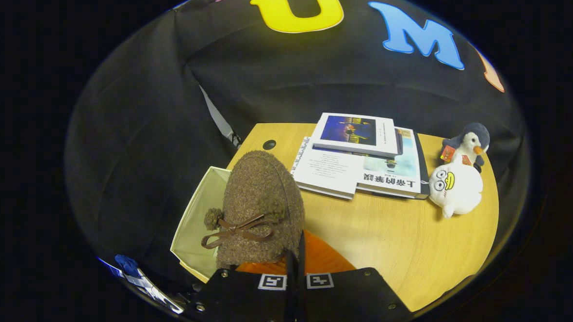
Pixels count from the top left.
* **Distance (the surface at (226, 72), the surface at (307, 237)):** 81.0 cm
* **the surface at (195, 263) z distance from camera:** 24.2 cm
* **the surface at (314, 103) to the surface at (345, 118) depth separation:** 14.5 cm
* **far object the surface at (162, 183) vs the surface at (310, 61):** the surface at (162, 183)
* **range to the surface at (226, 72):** 61.6 cm
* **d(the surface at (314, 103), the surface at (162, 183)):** 85.2 cm
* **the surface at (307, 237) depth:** 11.8 cm
